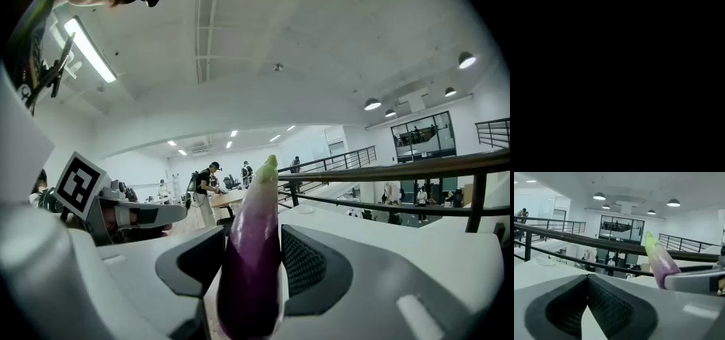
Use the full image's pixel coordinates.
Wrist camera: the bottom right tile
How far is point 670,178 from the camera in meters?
3.879

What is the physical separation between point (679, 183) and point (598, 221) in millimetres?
5523

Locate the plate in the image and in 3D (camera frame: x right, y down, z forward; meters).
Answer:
[546,262], at (-0.568, 0.085, 0.761)

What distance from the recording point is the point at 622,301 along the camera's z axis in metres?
0.074

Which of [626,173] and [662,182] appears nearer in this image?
[626,173]

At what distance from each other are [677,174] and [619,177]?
2485 millimetres

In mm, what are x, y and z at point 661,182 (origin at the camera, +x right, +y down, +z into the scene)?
(2118, -3173, 4290)

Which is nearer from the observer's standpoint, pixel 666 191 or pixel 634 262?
pixel 666 191

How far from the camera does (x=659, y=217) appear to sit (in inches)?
312.20

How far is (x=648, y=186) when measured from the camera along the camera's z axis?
474.3 cm

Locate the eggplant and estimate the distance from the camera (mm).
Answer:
[662,261], 192 mm

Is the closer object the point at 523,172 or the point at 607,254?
the point at 523,172

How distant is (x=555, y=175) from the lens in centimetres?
242.1

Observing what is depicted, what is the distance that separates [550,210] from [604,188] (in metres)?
3.135

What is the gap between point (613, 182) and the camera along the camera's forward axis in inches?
171.49

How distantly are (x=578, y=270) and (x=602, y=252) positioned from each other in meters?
7.880

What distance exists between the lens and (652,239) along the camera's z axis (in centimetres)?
22.2

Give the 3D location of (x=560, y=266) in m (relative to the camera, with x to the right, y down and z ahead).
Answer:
(-0.463, 0.105, 0.808)

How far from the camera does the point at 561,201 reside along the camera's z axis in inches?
184.65
